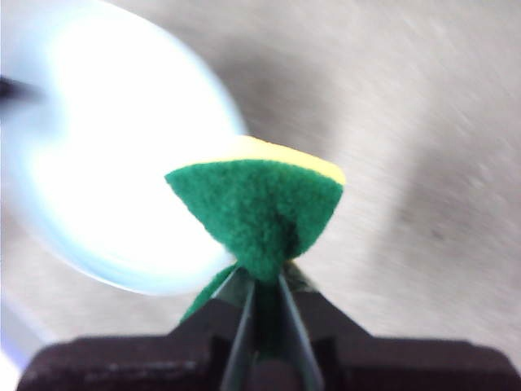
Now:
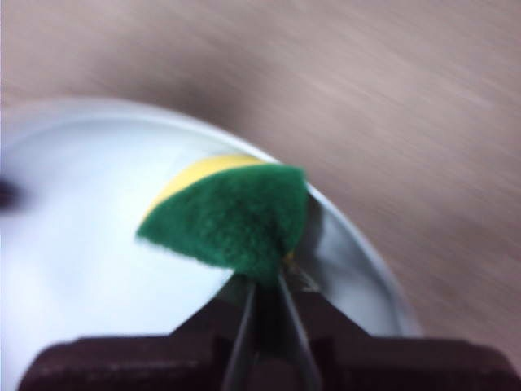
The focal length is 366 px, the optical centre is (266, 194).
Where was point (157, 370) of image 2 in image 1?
on the gripper
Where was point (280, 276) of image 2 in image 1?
on the gripper
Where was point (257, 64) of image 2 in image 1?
[223, 40]
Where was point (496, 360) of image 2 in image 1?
on the gripper
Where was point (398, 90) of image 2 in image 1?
[355, 34]
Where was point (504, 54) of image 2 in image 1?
out of view
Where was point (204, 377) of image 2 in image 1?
on the gripper
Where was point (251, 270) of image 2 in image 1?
on the gripper
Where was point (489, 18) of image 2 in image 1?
out of view
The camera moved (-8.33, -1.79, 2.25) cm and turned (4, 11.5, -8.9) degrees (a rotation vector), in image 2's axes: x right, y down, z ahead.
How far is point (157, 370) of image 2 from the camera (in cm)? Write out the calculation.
Same point in image 1: it moves with the camera, so can't triangulate
Depth ~ 5.3 cm
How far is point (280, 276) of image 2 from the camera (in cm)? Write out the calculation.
Same point in image 1: it moves with the camera, so can't triangulate
Depth ~ 11.2 cm
